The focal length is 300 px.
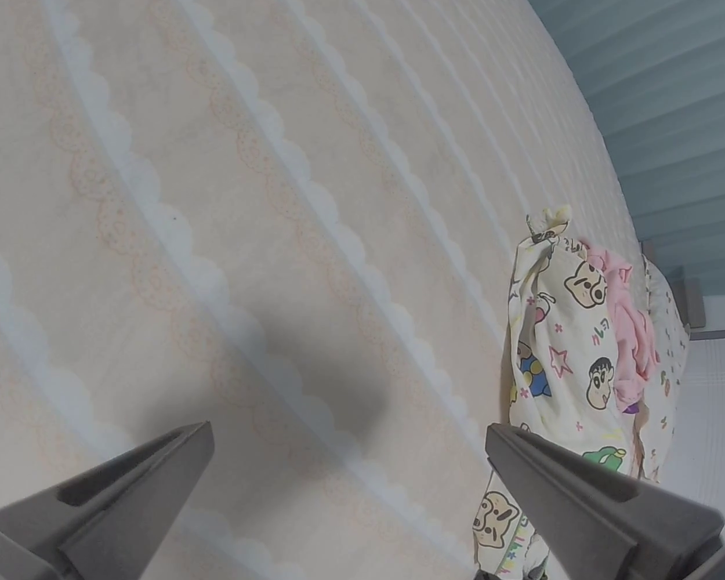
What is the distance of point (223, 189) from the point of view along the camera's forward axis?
13.2 centimetres

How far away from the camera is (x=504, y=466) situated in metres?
0.078

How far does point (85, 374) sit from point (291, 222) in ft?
0.388

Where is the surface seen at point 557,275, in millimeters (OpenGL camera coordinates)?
(176, 13, -245)

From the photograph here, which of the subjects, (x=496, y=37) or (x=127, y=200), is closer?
(x=127, y=200)

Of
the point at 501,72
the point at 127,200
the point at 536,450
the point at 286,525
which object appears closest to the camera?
the point at 536,450

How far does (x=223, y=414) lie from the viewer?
0.398 feet

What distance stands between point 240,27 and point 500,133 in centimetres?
28.2

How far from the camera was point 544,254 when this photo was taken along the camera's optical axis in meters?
0.275

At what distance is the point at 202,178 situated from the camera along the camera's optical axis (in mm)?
126

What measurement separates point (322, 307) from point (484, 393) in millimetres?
160

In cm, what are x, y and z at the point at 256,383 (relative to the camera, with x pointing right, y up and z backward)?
(-4.9, -4.4, -13.2)

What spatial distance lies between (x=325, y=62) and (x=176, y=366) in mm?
206

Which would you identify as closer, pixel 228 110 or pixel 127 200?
pixel 127 200

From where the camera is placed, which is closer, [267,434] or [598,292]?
[267,434]

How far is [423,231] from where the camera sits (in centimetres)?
20.7

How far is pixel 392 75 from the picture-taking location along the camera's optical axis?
0.692 ft

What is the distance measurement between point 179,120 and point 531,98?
50.8 centimetres

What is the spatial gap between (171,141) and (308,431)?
159mm

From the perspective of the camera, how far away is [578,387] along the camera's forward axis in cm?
20.8

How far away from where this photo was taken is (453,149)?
242 millimetres

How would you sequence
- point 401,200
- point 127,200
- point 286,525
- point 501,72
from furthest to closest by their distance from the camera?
point 501,72, point 401,200, point 286,525, point 127,200

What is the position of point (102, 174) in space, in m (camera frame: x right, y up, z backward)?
(-0.113, 0.050, -0.099)
